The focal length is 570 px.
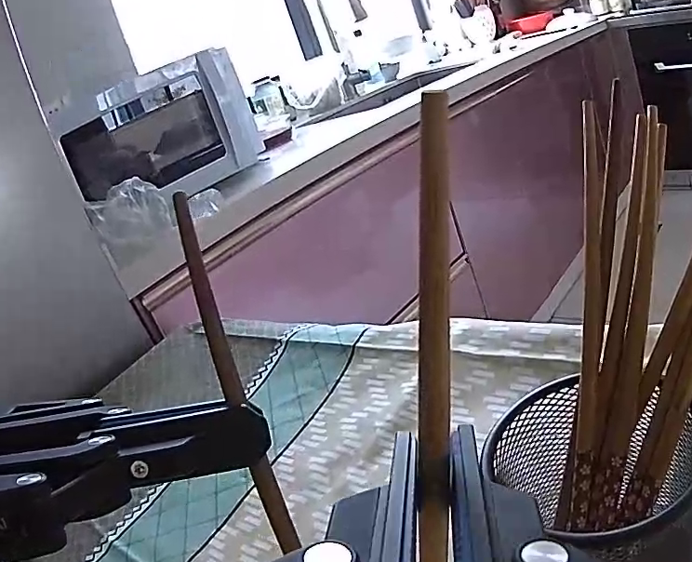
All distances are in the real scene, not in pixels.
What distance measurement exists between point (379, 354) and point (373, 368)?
1.4 centimetres

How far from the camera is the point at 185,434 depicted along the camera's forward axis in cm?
15.6

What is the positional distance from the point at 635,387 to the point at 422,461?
131 mm

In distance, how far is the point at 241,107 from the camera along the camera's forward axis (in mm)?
1060

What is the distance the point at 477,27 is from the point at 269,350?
80.01 inches

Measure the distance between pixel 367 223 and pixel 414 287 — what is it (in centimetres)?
18.7

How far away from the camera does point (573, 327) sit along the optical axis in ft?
1.248

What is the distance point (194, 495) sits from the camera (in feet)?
1.313

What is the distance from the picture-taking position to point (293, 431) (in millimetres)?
427

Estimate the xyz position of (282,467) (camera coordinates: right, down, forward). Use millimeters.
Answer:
(-48, 133, 394)

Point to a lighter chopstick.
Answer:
(434, 316)

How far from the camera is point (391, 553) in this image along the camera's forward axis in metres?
0.080

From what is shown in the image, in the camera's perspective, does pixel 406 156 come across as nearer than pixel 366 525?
No

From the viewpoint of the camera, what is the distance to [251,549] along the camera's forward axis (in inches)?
13.04

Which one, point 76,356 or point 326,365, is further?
point 76,356

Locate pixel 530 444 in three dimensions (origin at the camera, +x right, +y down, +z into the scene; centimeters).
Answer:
(7.6, 6.8, 22.1)

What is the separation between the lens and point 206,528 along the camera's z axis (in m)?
0.362
